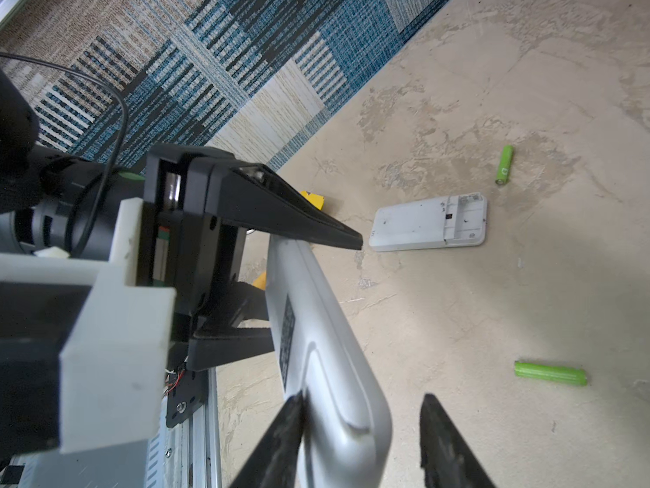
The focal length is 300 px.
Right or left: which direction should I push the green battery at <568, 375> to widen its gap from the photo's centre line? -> right
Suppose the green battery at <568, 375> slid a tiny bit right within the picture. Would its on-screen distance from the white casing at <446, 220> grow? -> yes
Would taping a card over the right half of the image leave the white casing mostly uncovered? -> no
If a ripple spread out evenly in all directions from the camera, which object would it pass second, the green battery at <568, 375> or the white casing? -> the white casing
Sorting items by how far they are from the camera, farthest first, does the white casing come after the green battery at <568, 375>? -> no
